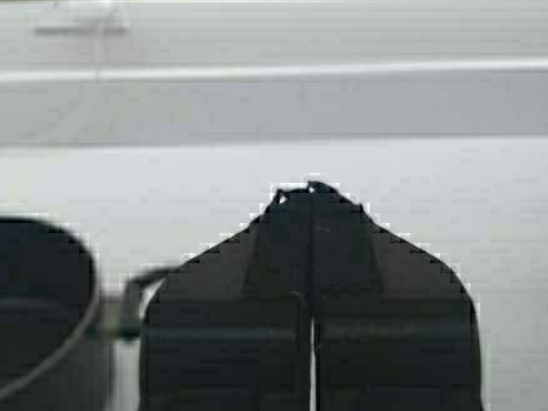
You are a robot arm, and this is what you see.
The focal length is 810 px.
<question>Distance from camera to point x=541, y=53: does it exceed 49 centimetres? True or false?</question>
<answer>true</answer>
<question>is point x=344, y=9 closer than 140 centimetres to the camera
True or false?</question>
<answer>true</answer>
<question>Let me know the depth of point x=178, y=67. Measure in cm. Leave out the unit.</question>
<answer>89.1</answer>
